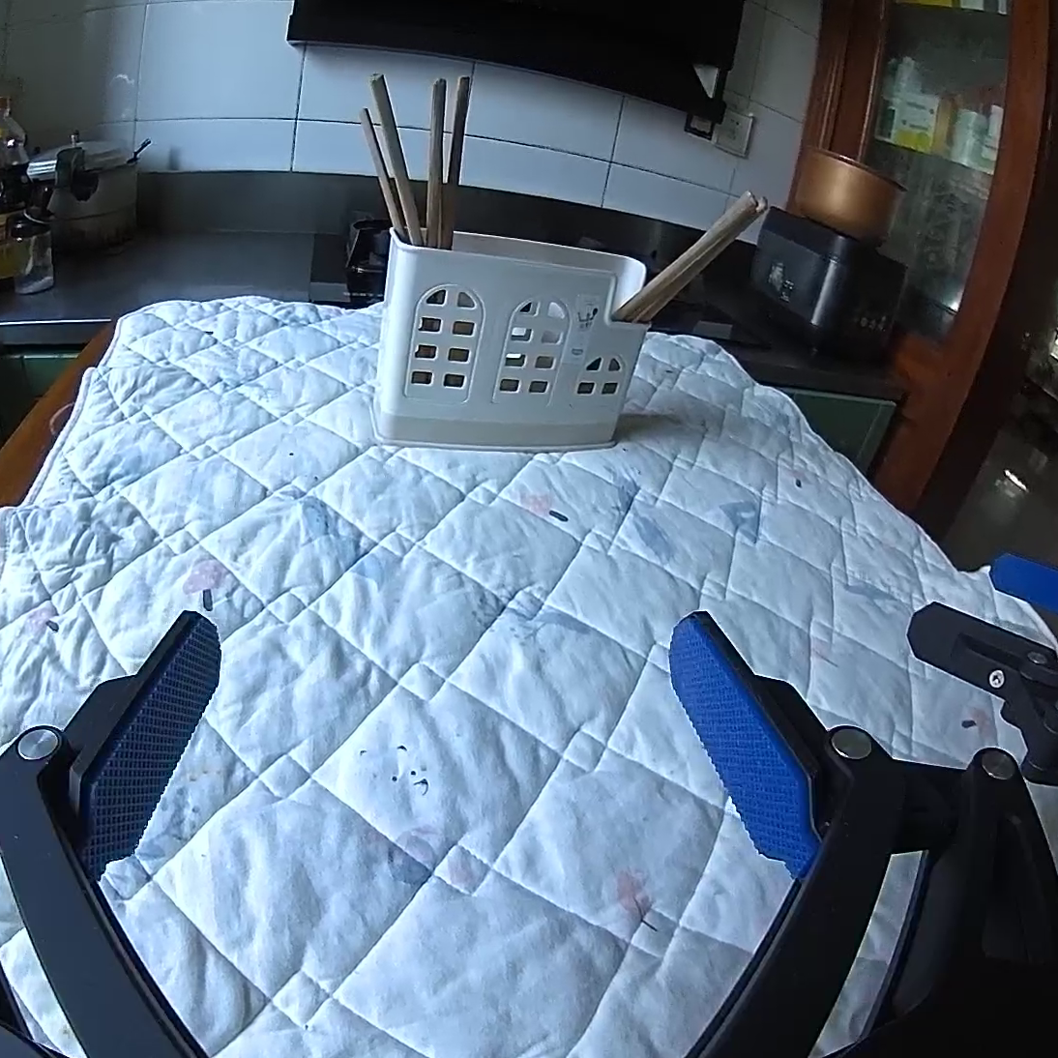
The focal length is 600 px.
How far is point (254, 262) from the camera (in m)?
0.860
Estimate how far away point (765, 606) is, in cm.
32.4
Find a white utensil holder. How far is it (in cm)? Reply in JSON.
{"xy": [499, 340], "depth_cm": 38.9}
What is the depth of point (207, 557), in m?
0.298
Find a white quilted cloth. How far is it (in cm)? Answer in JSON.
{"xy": [446, 825], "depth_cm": 19.3}
